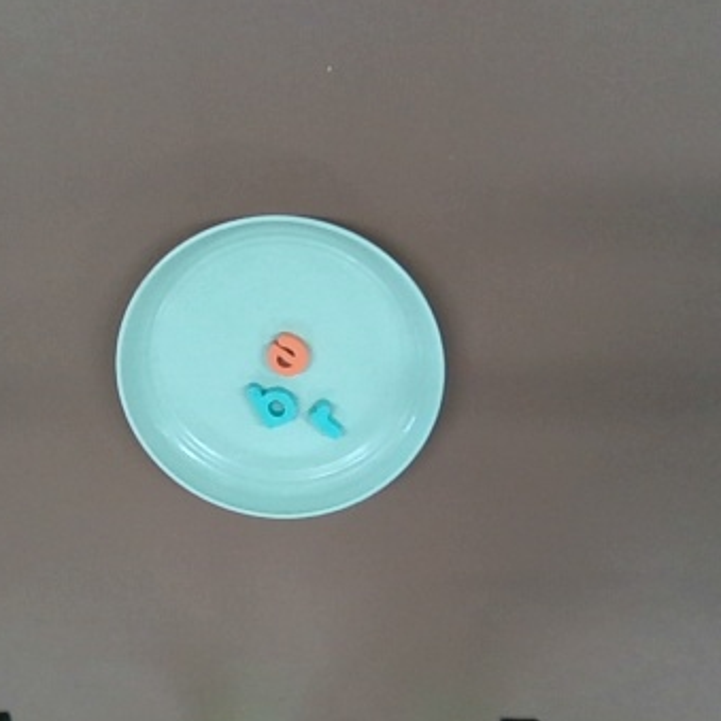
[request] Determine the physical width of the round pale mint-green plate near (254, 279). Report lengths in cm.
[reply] 19.7 cm
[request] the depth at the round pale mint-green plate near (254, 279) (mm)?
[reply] 492 mm
